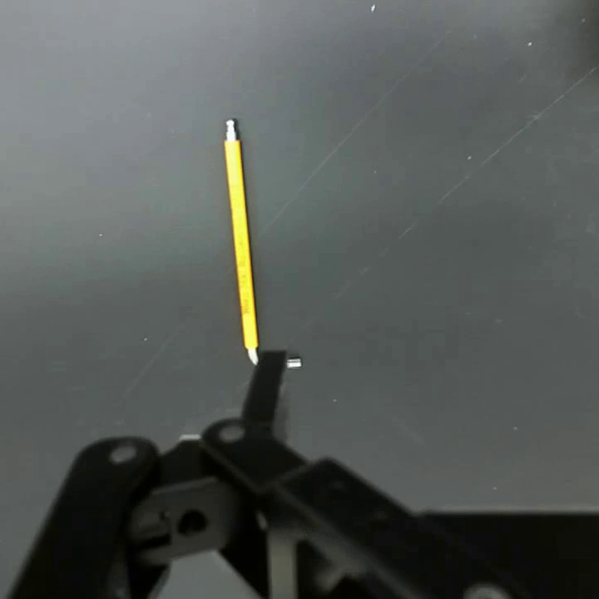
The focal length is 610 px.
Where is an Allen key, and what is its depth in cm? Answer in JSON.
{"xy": [240, 241], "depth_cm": 36.5}
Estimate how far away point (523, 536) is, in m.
0.091
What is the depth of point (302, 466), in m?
0.099
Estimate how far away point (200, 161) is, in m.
0.345
